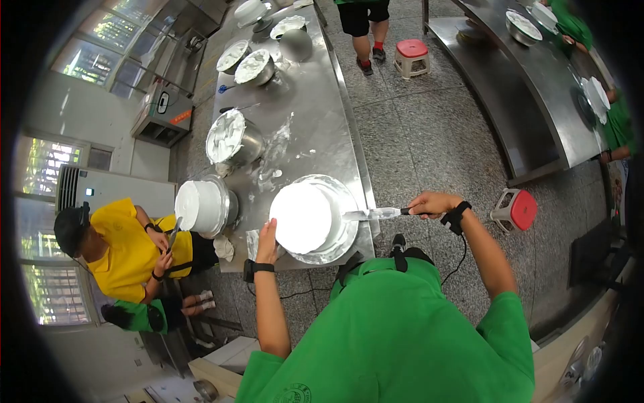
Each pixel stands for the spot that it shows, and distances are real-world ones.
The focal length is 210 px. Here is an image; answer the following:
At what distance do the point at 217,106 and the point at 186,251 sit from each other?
0.859 m

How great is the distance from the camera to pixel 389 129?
1.426 m

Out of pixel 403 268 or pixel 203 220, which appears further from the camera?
pixel 203 220

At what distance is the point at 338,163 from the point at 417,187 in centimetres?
81.0

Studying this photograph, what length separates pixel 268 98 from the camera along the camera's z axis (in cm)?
90.0

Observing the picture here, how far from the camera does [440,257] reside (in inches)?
49.26

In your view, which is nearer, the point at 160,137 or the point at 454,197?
the point at 454,197

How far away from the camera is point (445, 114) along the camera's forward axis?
1.265m

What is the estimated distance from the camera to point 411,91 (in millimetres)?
1362

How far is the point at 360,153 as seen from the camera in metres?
1.292

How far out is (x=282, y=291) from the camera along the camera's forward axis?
1.587 m

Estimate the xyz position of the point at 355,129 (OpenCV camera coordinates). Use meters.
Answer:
(0.182, -0.501, 1.303)

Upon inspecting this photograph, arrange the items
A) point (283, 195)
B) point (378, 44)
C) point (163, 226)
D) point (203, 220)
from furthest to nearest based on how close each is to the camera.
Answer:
point (378, 44) > point (163, 226) > point (203, 220) > point (283, 195)

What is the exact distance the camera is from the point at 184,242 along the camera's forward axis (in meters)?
0.881

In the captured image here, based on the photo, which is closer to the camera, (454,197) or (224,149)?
(454,197)

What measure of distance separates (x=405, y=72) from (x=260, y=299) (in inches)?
67.51

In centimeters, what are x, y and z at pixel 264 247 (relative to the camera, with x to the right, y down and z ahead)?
(-18.3, 12.2, 56.4)

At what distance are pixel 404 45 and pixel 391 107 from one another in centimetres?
54.1

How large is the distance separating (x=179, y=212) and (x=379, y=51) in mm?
1730

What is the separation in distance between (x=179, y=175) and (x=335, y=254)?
236.3cm

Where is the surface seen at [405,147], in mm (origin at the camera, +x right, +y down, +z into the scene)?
(562, -415, 1377)

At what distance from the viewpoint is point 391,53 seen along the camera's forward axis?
1410mm

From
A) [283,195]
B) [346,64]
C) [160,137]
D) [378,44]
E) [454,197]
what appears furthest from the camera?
[160,137]
